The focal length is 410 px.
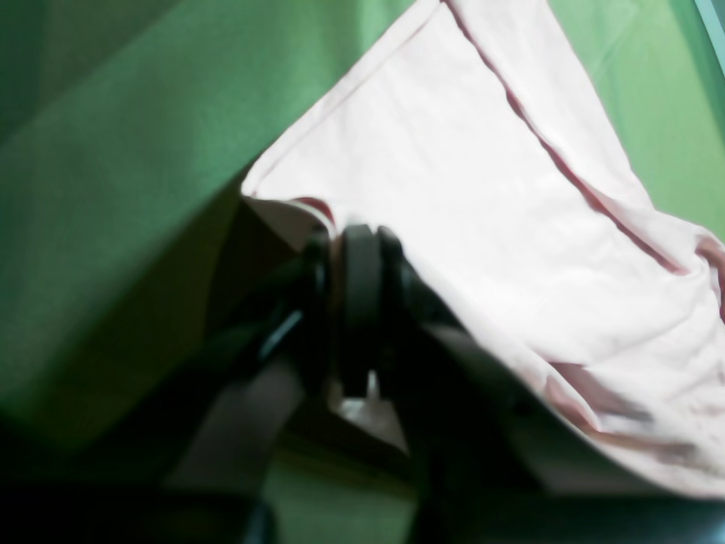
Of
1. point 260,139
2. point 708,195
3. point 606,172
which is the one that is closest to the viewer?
point 260,139

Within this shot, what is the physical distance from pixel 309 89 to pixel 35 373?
7.36 inches

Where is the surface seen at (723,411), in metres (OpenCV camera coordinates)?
(0.402, 0.155, 0.467)

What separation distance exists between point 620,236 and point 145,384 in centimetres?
38.5

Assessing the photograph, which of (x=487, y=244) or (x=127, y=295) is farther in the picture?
(x=487, y=244)

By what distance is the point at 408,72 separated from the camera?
0.252 m

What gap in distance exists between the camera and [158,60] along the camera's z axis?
18.7 centimetres

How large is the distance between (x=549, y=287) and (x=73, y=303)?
0.975 ft

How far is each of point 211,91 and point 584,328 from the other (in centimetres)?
30.8

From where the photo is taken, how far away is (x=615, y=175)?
1.166 ft

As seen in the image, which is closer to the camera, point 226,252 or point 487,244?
point 226,252

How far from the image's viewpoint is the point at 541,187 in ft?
1.007

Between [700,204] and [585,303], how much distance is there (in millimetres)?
270

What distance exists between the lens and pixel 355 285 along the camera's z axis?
0.100 m

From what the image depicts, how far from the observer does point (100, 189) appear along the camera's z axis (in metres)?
0.172

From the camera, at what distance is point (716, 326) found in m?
0.474

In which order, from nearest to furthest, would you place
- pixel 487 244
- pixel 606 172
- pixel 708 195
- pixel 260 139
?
pixel 260 139 → pixel 487 244 → pixel 606 172 → pixel 708 195

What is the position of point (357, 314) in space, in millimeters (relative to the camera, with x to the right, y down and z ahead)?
(-1, 10, 99)

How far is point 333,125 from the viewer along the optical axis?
0.739ft

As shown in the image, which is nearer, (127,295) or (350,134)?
(127,295)

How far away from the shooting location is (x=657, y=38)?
43.4cm

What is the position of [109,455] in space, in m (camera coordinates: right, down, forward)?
(-0.032, 0.023, 0.050)

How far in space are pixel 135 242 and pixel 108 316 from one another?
0.034 meters
